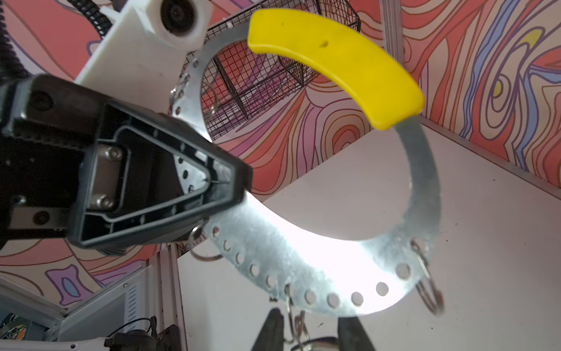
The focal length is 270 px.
**Question:** Does the spot at <125, 157> appear deeper in the image than the spot at <77, 34>? Return a boolean.
**Answer:** False

**Question:** Distance from the spot at <77, 34> to the spot at <426, 200>? Reply in plain English.
**Answer:** Roughly 58.1 cm in a straight line.

**Question:** With the spot at <313, 309> as zero, what's the depth of the spot at <327, 169>? Reply in plain English.
**Answer:** It's 62.8 cm deeper.

**Question:** Distance of the spot at <149, 259> from the lens? Reply in plain English.
**Answer:** I'd say 72.6 cm.

**Question:** How long would a straight line from the spot at <149, 259> to the spot at <313, 309> be? Reply in plain English.
**Answer:** Somewhere around 74.1 cm.

**Question:** Could you work out the distance between the spot at <335, 308> and the spot at <327, 169>? Reply in plain English.
**Answer:** About 64.4 cm, straight-line.

